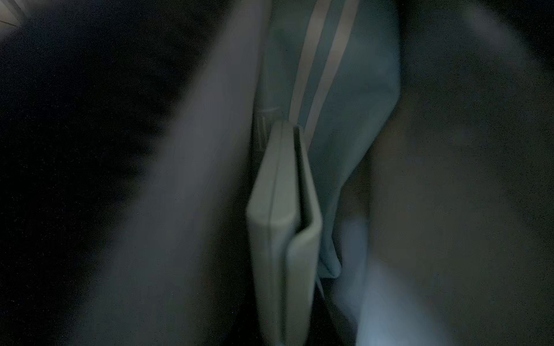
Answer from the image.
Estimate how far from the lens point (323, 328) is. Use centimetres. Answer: Maybe 6.2 centimetres.
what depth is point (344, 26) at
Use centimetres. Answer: Roughly 9.8 centimetres.
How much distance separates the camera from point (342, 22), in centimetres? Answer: It's 9.7 centimetres away.
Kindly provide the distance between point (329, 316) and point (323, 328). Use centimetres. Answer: ~0.5 centimetres
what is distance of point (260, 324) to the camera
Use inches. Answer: Estimated at 2.5 inches.
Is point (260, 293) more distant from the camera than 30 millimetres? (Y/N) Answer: Y
